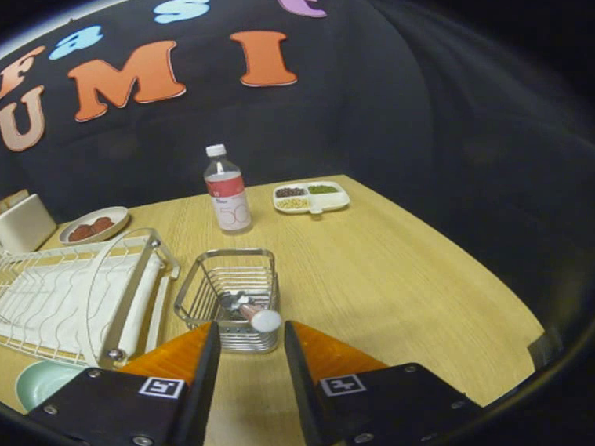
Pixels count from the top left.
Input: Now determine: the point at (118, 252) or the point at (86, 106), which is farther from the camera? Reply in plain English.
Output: The point at (86, 106).
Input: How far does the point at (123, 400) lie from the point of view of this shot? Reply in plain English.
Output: The point at (123, 400) sits about 4.8 cm away.
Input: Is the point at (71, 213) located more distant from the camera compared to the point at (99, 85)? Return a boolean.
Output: True
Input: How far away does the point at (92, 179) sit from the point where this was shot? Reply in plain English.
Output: Estimated at 54.4 cm.
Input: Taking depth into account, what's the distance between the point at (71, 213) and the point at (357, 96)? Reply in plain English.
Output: Looks like 93.8 cm.
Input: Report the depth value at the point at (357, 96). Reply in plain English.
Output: 61.9 cm, roughly.
